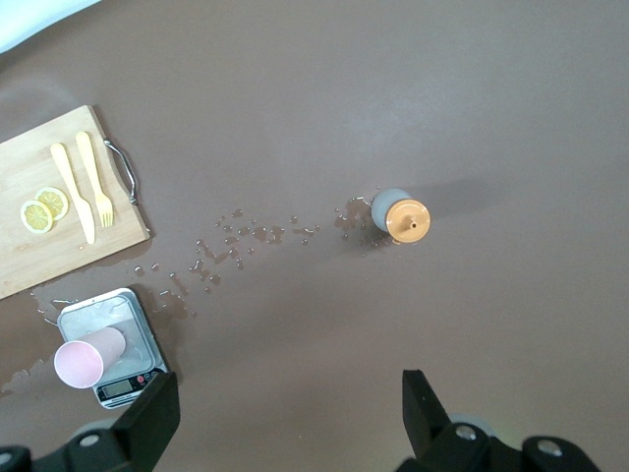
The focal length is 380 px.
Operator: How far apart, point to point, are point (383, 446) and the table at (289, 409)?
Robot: about 184 mm
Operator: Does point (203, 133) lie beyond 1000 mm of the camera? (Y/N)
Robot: N
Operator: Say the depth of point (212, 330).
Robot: about 677 mm
